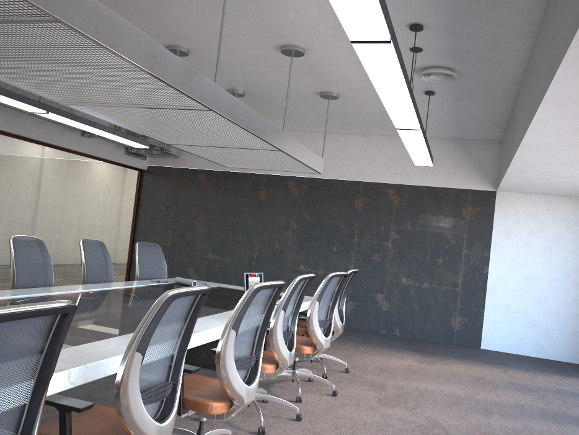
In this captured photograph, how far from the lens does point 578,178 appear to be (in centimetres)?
678

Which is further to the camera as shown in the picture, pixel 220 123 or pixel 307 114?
pixel 307 114

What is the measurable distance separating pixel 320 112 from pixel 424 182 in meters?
2.26

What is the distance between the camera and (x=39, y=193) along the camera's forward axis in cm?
840

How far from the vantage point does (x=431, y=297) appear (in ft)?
29.8

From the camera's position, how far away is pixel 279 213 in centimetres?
998

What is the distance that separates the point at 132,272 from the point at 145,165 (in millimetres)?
2115

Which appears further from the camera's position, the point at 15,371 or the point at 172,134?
the point at 172,134

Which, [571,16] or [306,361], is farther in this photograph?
[306,361]

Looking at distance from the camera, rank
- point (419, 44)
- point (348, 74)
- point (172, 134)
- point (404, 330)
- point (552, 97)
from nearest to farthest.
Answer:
1. point (552, 97)
2. point (419, 44)
3. point (172, 134)
4. point (348, 74)
5. point (404, 330)

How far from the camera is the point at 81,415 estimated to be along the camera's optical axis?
2.65m

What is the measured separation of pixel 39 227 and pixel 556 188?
7.69 m

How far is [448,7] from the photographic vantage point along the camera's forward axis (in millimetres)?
4334

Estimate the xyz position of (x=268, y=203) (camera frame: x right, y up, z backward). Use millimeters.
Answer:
(-379, 249, -10052)

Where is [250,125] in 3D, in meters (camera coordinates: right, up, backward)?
(-0.33, 0.79, -4.76)

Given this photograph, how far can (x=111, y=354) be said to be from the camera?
2.70m

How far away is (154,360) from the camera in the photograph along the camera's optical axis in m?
2.50

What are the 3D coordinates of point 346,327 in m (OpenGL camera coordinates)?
(0.98, -1.89, -9.39)

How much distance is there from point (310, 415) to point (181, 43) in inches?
156

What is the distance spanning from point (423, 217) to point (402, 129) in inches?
186

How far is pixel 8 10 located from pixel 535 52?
13.1ft

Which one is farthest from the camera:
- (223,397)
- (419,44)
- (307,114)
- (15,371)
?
(307,114)

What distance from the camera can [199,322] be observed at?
3.91 meters
